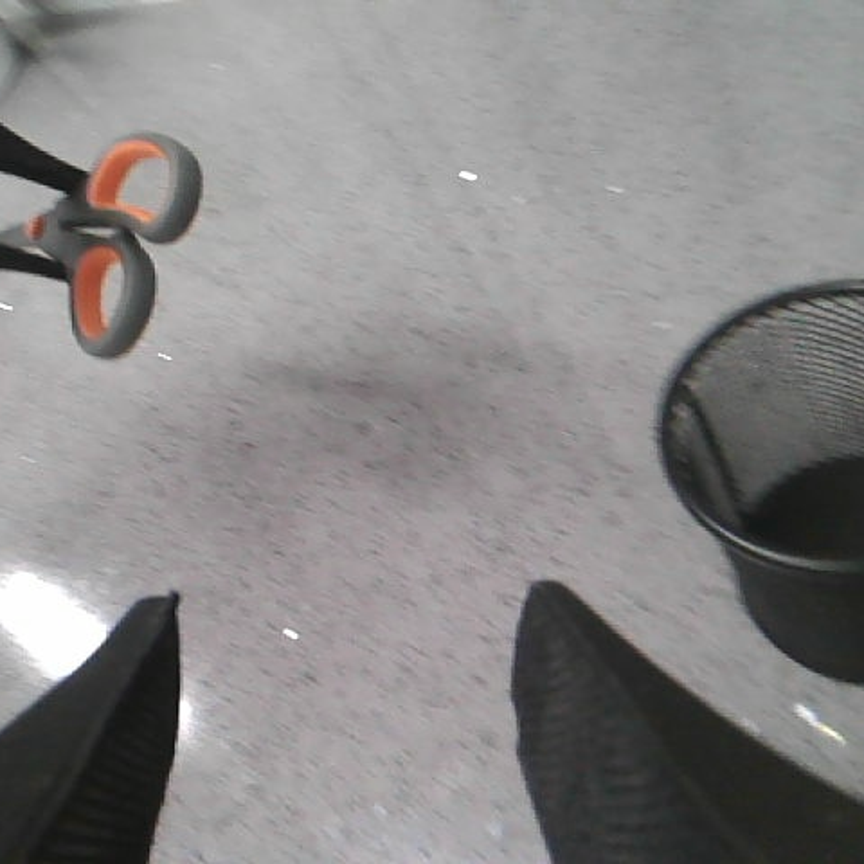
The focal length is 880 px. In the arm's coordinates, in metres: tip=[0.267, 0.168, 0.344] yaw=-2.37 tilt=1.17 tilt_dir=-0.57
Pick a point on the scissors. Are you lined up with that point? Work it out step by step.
Scissors: at (96, 206)
Spot straight below the gripper: below the image
Offset right in the image ≈ -0.110 m
Offset up in the image ≈ 0.215 m
Image right, in the arm's axes = (cos(yaw), sin(yaw)) = (cos(-2.37), sin(-2.37)) = (-0.717, -0.697)
Image up, in the arm's axes = (-sin(yaw), cos(yaw)) = (0.697, -0.717)
Move = offset right * image right + offset up * image up = -0.110 * (-0.717, -0.697) + 0.215 * (0.697, -0.717) = (0.229, -0.077) m
New position = tip + move = (0.267, 0.168) + (0.229, -0.077) = (0.496, 0.091) m
Distance to move = sqrt(0.229^2 + (-0.077)^2) = 0.242 m
Lined up (within 0.02 m)? 0.242 >= 0.02, so no
